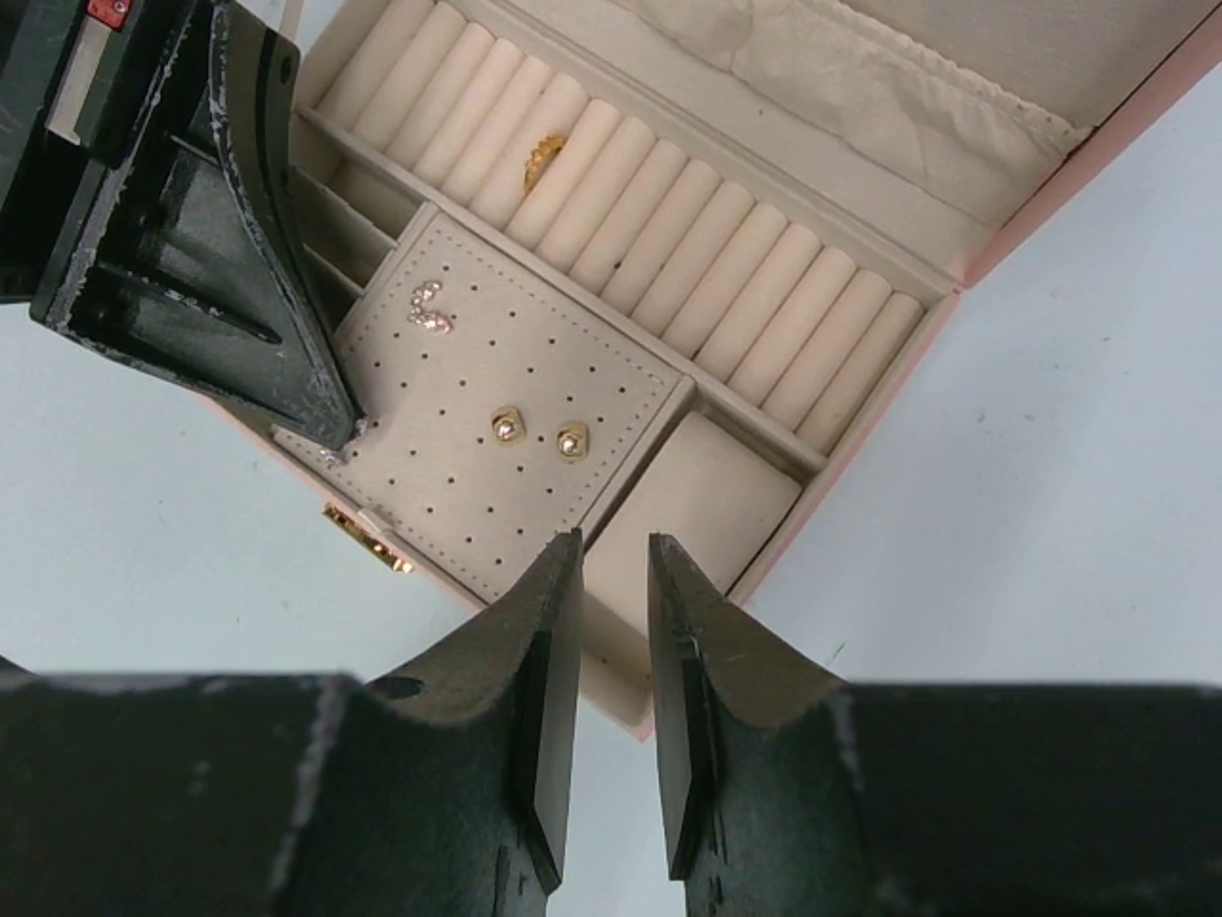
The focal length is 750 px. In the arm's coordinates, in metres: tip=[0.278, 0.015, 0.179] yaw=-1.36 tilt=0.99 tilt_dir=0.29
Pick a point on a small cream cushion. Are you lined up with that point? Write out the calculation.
Small cream cushion: pixel (692, 522)
Going straight down, the gripper lands at: (663, 544)
Offset right in the picture ≈ 0.014 m
Offset up in the picture ≈ 0.007 m
Picture right, in the arm's axes = (cos(yaw), sin(yaw)) = (cos(-1.36), sin(-1.36)) = (0.209, -0.978)
Picture up, in the arm's axes = (-sin(yaw), cos(yaw)) = (0.978, 0.209)
Move = offset right · picture right + offset up · picture up = 0.014 · (0.209, -0.978) + 0.007 · (0.978, 0.209) = (0.010, -0.012) m
Goal = tip + move = (0.278, 0.015) + (0.010, -0.012) = (0.288, 0.003) m
Length of the move = √(0.010² + (-0.012)²) = 0.016 m
Lined up (within 0.02 m)? 0.016 < 0.02, so yes
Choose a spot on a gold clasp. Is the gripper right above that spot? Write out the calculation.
Gold clasp: pixel (367, 541)
Going straight down, the gripper lands at: (663, 544)
Offset right in the picture ≈ -0.095 m
Offset up in the picture ≈ 0.002 m
Picture right, in the arm's axes = (cos(yaw), sin(yaw)) = (cos(-1.36), sin(-1.36)) = (0.209, -0.978)
Picture up, in the arm's axes = (-sin(yaw), cos(yaw)) = (0.978, 0.209)
Move = offset right · picture right + offset up · picture up = -0.095 · (0.209, -0.978) + 0.002 · (0.978, 0.209) = (-0.018, 0.093) m
Goal = tip + move = (0.278, 0.015) + (-0.018, 0.093) = (0.260, 0.108) m
Length of the move = √((-0.018)² + 0.093²) = 0.095 m
Lined up (within 0.02 m)? 0.095 ≥ 0.02, so no
